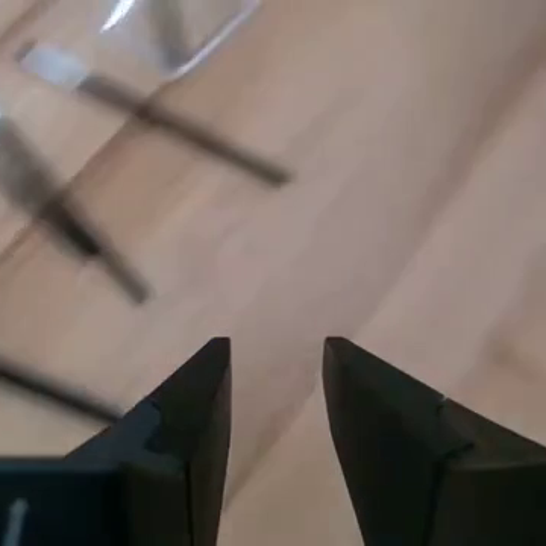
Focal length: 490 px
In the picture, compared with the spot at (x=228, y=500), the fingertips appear higher.
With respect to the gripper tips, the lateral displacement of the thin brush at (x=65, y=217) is 8.3 centimeters left.
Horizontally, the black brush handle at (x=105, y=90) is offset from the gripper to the left.
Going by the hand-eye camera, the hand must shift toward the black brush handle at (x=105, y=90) up.
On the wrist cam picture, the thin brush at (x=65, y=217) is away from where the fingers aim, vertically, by 0.8 centimeters up.
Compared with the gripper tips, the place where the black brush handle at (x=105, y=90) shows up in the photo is higher.
